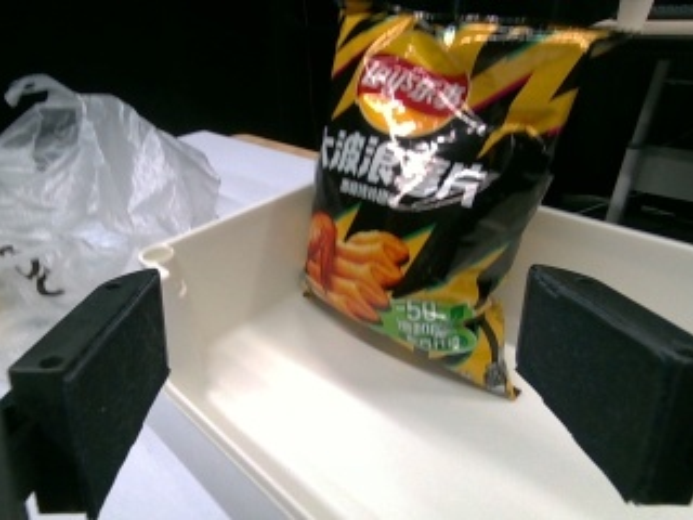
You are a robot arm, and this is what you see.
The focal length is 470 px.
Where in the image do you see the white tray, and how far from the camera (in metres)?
(278,399), 0.264m
